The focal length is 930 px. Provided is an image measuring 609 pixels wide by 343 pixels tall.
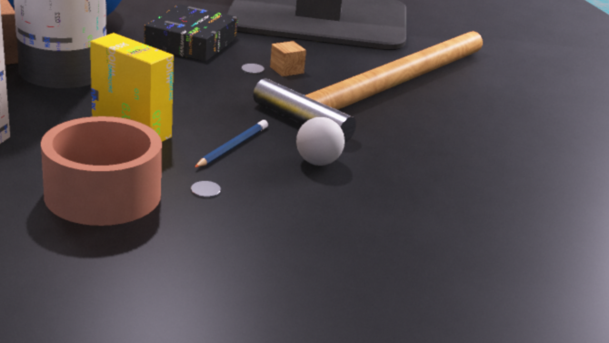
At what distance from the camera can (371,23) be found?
115.0 centimetres

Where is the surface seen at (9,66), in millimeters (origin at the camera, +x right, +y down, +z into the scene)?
(-304, -108, 962)

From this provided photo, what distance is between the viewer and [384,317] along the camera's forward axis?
0.648 metres

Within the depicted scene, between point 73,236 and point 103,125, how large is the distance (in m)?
0.110

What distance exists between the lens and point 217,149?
32.62 inches

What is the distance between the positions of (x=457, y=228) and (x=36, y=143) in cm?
37.5

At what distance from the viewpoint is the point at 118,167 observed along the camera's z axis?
2.302 ft

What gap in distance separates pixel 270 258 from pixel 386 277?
0.088 metres

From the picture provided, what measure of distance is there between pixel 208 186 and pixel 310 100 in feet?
0.535

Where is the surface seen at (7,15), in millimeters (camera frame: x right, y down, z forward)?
(-299, -158, 942)

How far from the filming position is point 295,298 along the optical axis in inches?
25.90

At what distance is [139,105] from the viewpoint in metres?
0.822

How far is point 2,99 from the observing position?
0.804 m

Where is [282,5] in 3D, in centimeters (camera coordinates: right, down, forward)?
(-2.8, -20.8, 117.6)

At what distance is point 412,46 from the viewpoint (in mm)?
1119

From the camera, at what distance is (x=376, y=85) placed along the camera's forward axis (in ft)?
3.167
